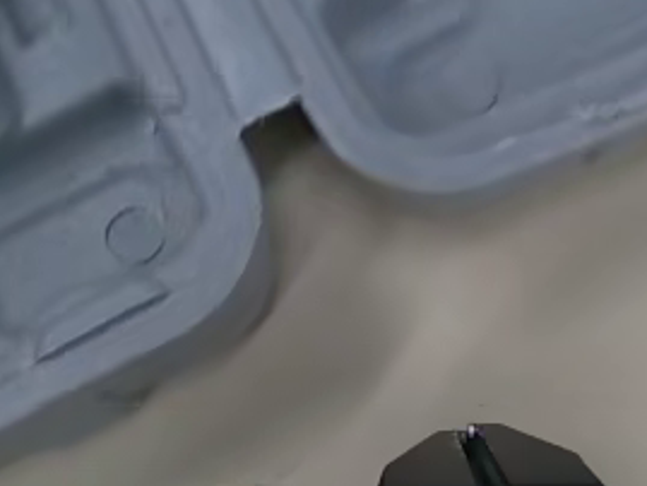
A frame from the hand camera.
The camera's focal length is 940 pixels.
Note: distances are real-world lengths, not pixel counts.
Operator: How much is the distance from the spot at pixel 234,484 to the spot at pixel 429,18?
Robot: approx. 6.5 cm
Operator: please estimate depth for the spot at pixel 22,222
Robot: approx. 13.0 cm
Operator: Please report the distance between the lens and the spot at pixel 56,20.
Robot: approx. 13.6 cm
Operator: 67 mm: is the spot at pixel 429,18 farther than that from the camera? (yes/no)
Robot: yes
